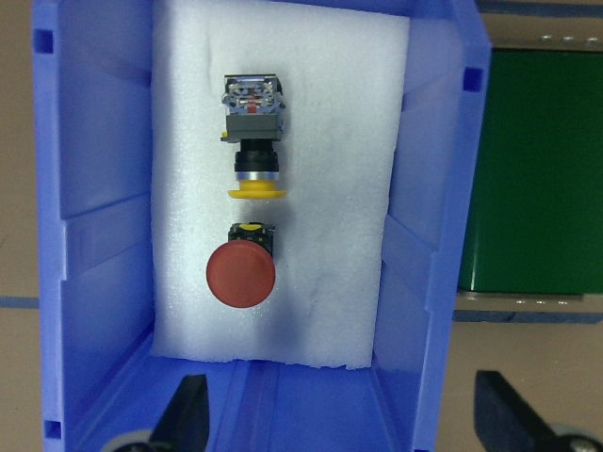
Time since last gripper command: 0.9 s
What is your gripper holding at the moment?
Nothing
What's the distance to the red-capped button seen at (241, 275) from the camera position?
about 238 mm
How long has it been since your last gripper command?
It has been 0.9 s since my last gripper command.
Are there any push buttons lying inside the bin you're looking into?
Yes, there are.
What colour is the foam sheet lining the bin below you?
White
